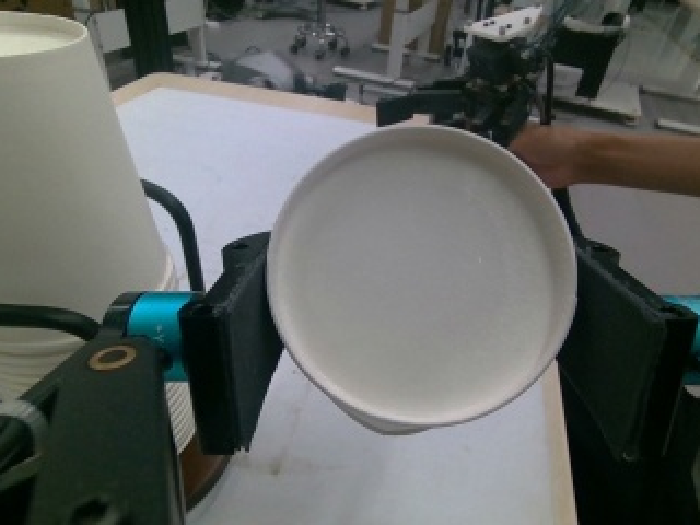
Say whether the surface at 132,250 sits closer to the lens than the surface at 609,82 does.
Yep.
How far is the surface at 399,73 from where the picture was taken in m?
2.5 m.
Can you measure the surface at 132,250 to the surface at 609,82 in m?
3.3 m.
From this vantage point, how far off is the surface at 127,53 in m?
2.3 m.
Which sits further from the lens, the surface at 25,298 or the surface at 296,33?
The surface at 296,33.
